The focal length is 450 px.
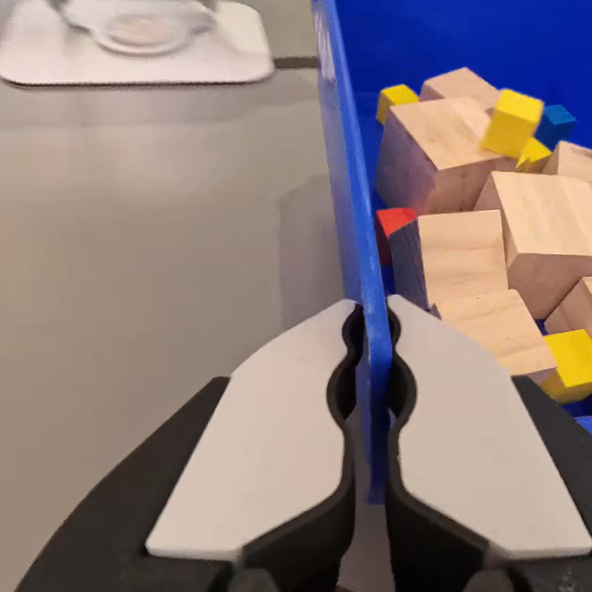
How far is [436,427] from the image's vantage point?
77 mm

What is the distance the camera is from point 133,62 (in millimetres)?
459

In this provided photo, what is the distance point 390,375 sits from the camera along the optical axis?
10.1 centimetres

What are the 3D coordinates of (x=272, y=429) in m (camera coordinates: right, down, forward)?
(-0.003, 0.025, 0.082)

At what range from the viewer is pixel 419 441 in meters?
0.075

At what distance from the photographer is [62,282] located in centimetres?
29.8

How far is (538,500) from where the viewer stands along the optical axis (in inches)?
2.39

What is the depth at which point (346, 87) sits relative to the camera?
15.8 centimetres

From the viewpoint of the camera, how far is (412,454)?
72 mm

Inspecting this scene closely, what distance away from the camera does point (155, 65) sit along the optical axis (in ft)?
1.504
